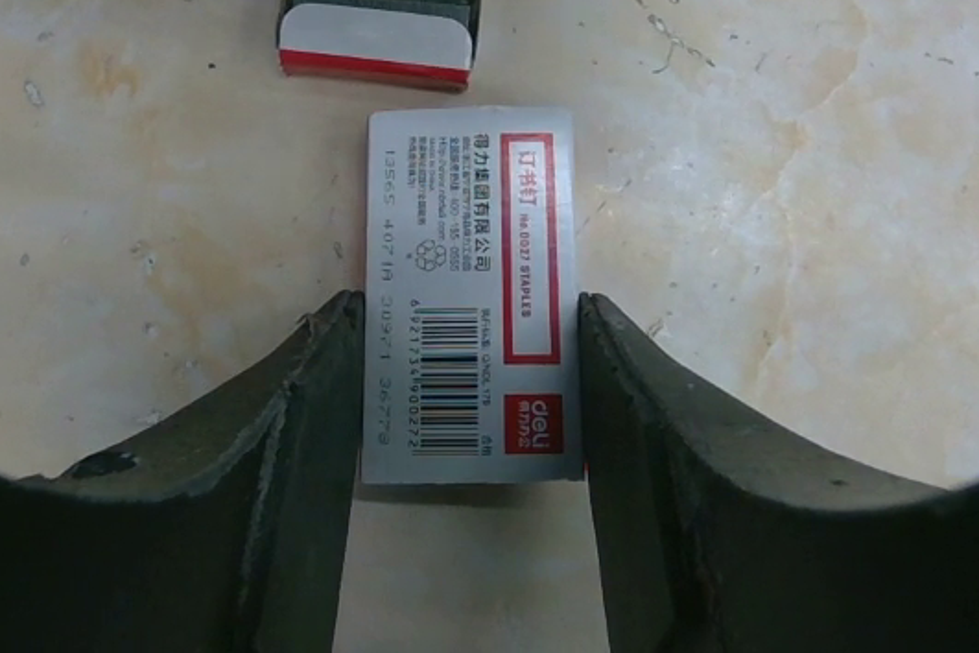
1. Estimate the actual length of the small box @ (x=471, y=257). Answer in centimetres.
roughly 6.8 cm
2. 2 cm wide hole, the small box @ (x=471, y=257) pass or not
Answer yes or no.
no
